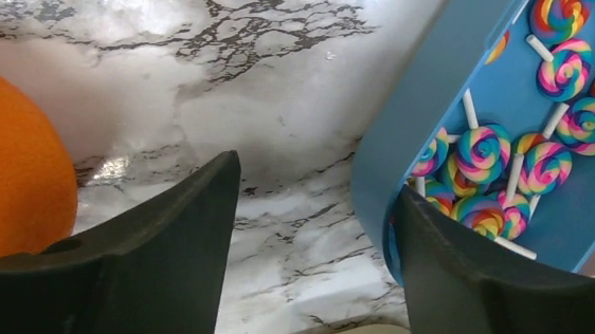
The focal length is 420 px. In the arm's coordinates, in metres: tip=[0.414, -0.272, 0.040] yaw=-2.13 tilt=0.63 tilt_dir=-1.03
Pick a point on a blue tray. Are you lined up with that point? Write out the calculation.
Blue tray: pixel (574, 217)
Where the gripper would land if lowered vertically: (300, 172)
Gap right in the picture ≈ 0.114 m
Gap up in the picture ≈ -0.024 m
Picture right, in the arm's axes = (cos(yaw), sin(yaw)) = (cos(-2.13), sin(-2.13)) = (-0.531, -0.848)
Picture up, in the arm's axes = (-sin(yaw), cos(yaw)) = (0.848, -0.531)
Move = gap right × picture right + gap up × picture up = 0.114 × (-0.531, -0.848) + (-0.024) × (0.848, -0.531) = (-0.081, -0.084) m
Target = tip + move = (0.414, -0.272) + (-0.081, -0.084) = (0.333, -0.356) m
Distance to move = √((-0.081)² + (-0.084)²) = 0.117 m
Lined up (within 0.02 m)? 0.117 ≥ 0.02, so no
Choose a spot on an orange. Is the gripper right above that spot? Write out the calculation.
Orange: pixel (33, 178)
Where the gripper would land if lowered vertically: (300, 172)
Gap right in the picture ≈ -0.074 m
Gap up in the picture ≈ 0.027 m
Picture right, in the arm's axes = (cos(yaw), sin(yaw)) = (cos(-2.13), sin(-2.13)) = (-0.531, -0.848)
Picture up, in the arm's axes = (-sin(yaw), cos(yaw)) = (0.848, -0.531)
Move = gap right × picture right + gap up × picture up = -0.074 × (-0.531, -0.848) + 0.027 × (0.848, -0.531) = (0.062, 0.048) m
Target = tip + move = (0.414, -0.272) + (0.062, 0.048) = (0.476, -0.224) m
Distance to move = √(0.062² + 0.048²) = 0.078 m
Lined up (within 0.02 m)? 0.078 ≥ 0.02, so no
